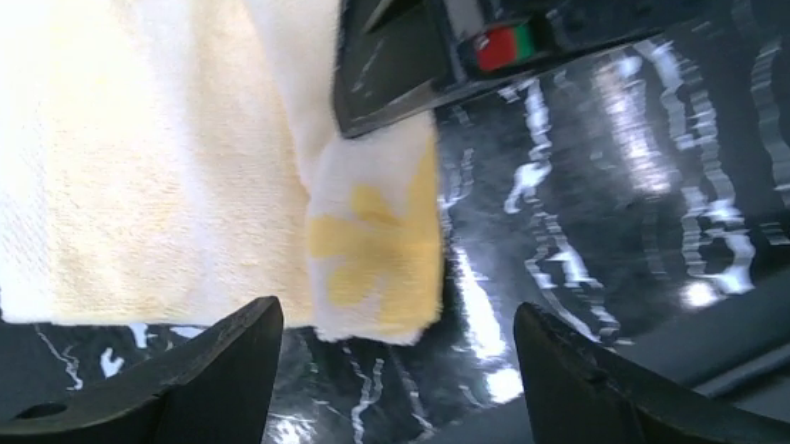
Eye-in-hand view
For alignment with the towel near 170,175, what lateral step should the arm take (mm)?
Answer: left: 85
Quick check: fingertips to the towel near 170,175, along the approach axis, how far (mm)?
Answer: 69
